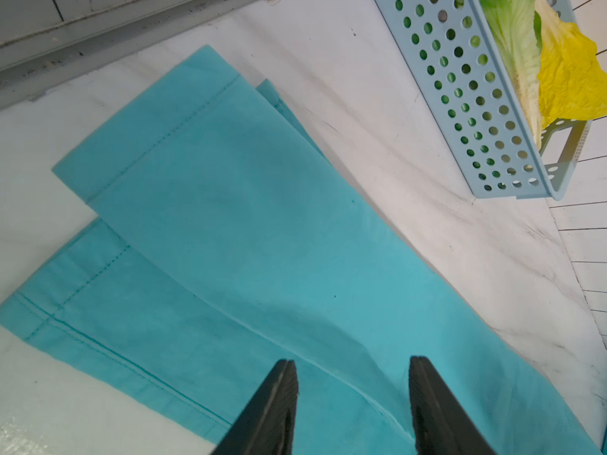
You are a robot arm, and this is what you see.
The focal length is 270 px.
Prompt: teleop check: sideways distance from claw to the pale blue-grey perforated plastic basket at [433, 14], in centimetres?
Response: Right: 7 centimeters.

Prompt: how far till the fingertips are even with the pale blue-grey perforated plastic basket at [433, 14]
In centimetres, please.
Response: 21 centimeters.

